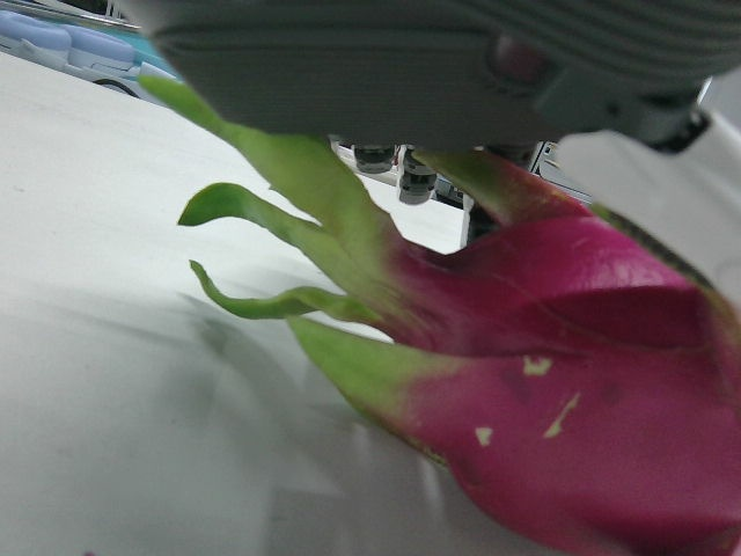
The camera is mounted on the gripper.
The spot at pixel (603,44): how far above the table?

12.8 cm

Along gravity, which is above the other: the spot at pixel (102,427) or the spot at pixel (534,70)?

The spot at pixel (534,70)

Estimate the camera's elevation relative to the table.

11.7 cm

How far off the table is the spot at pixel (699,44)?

13.1 cm

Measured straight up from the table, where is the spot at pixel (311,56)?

11.4 cm

